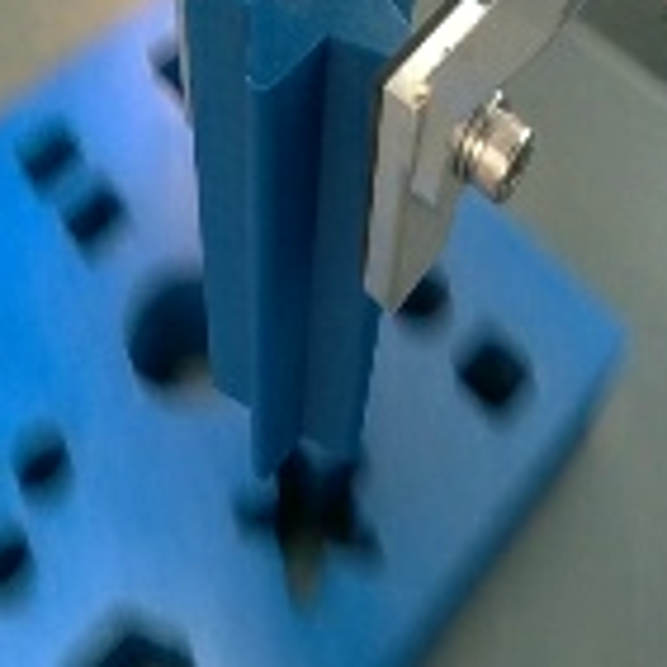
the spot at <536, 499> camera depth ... 286 millimetres.
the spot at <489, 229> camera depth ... 276 millimetres.
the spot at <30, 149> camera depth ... 292 millimetres.
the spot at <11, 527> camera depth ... 222 millimetres.
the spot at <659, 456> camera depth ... 297 millimetres.
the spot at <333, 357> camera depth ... 159 millimetres.
